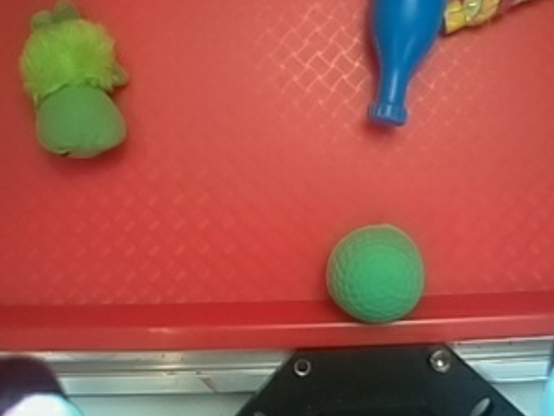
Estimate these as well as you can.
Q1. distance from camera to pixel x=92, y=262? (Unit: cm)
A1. 29.4 cm

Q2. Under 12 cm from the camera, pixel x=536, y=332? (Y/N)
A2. N

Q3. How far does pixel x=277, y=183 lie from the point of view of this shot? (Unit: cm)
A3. 28.8 cm

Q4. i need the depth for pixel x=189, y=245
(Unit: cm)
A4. 29.1 cm

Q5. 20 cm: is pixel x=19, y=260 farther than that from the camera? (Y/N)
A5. Y

